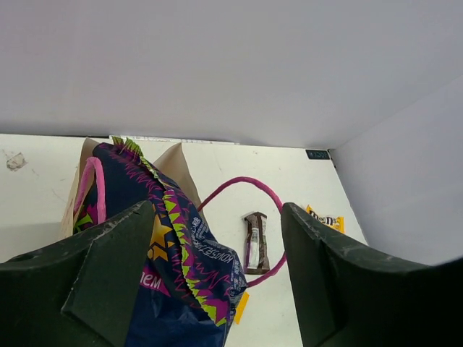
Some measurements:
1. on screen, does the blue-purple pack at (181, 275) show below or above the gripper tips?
In the picture, the blue-purple pack at (181, 275) is below the gripper tips.
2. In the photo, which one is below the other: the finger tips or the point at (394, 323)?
The point at (394, 323) appears below the finger tips in the photo.
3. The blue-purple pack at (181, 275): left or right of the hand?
Left, judging by the image.
